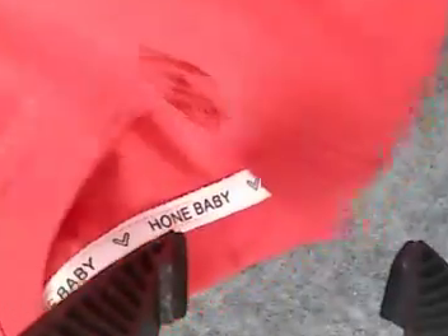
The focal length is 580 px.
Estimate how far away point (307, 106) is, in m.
0.153
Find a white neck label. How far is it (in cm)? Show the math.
Position in the image: (153, 222)
Edges: (46, 284), (258, 179)
Span in pixels = sqrt((258 - 46)^2 + (284 - 179)^2) = 237 px
True span: about 7.3 cm
Distance from the camera = focal length * true span / span in pixels = 580 * 7.3 / 237 = 17.9 cm
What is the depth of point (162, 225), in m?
0.166
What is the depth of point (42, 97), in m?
0.152
